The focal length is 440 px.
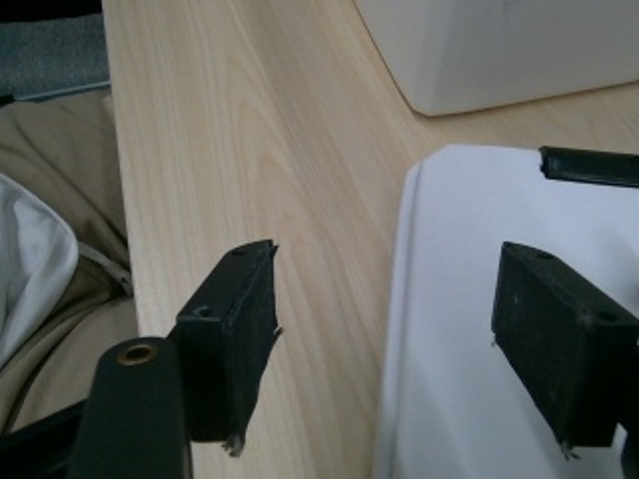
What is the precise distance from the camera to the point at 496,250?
0.530 feet

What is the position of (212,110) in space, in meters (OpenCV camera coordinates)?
(-0.059, -0.072, 0.245)

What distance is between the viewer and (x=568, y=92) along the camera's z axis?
0.773 feet

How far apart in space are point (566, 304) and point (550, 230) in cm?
10.4

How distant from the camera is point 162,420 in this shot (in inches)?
2.14

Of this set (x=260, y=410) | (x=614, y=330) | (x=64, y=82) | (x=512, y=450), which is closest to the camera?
(x=614, y=330)

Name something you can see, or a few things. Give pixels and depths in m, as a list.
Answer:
- black latch (626, 168): 0.175 m

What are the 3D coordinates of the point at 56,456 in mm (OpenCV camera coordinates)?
(-38, 32, 65)

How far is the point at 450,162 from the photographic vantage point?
0.184 meters

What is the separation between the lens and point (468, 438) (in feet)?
0.418

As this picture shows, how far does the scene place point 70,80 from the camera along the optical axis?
120.9cm

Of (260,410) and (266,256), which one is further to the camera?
(260,410)

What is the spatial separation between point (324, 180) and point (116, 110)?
127 mm

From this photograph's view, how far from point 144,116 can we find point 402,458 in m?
0.214

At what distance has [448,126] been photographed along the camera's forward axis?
23.2 cm

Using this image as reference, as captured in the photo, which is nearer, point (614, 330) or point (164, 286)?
point (614, 330)

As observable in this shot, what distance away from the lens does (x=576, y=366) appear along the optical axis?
0.069 meters

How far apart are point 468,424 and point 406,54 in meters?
0.175
